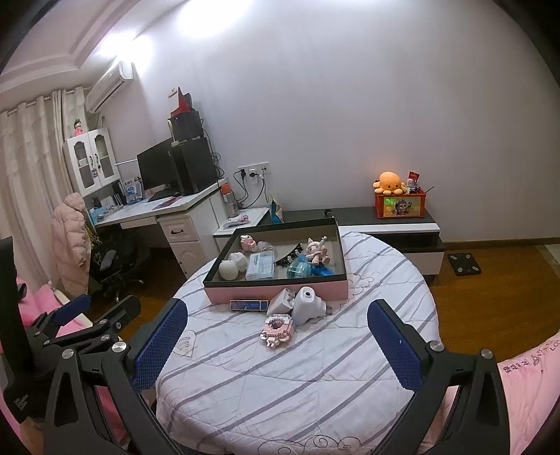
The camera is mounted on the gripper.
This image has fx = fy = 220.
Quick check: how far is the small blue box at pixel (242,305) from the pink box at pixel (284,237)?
247 mm

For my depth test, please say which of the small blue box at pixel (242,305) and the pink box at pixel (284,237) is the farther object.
The pink box

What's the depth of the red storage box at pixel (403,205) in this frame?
1145 mm

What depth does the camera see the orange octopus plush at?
1120 mm

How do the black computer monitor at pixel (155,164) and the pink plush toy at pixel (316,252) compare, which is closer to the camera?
The pink plush toy

